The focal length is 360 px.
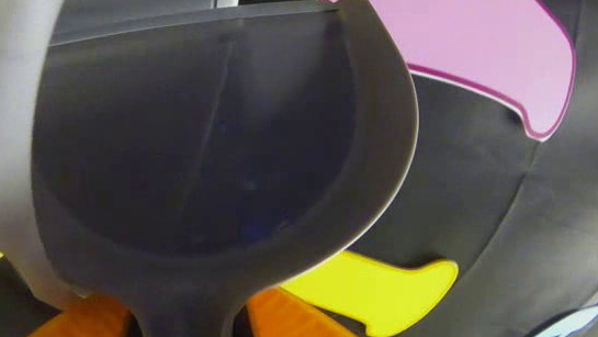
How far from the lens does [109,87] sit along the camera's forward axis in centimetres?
14.5

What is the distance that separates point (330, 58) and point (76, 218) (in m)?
0.148

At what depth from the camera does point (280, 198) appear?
15.1 cm

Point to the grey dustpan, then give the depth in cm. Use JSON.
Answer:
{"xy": [205, 144], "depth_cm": 14.9}

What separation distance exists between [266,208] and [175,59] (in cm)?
9.0

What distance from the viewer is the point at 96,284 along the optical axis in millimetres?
101

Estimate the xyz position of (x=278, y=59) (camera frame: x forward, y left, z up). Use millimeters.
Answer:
(161, 8, 58)

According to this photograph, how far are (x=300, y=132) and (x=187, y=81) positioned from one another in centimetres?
5.9

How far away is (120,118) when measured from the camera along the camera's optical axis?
14.4cm

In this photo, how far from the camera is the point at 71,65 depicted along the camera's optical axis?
0.143m

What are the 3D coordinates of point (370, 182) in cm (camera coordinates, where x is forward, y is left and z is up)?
(14.5, -3.0, -0.7)

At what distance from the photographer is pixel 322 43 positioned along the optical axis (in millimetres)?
166

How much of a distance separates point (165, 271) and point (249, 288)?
0.111 ft

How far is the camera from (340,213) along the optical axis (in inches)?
5.66

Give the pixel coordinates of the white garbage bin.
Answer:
[9,78]

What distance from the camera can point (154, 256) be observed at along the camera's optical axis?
13.3cm
